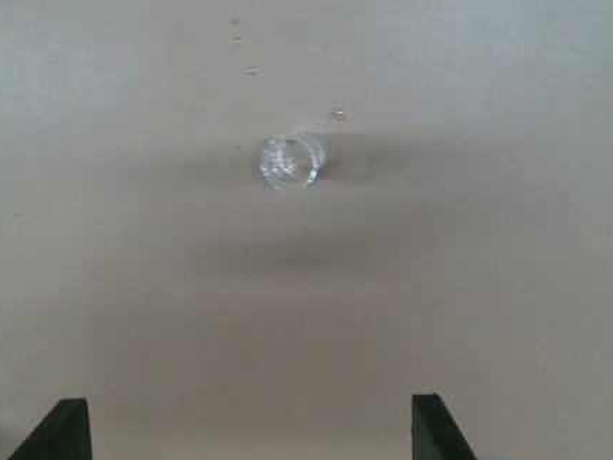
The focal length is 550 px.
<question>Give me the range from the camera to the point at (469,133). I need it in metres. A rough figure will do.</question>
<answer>Approximately 0.50 m</answer>
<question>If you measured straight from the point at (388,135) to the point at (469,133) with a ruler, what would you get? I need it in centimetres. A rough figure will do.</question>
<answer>Approximately 7 cm</answer>
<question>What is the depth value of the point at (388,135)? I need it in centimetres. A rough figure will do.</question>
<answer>Approximately 52 cm</answer>
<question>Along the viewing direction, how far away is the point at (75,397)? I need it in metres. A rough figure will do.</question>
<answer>Approximately 0.68 m</answer>
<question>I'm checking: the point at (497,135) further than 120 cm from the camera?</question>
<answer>No</answer>
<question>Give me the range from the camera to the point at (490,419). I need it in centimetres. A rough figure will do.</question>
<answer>Approximately 58 cm</answer>
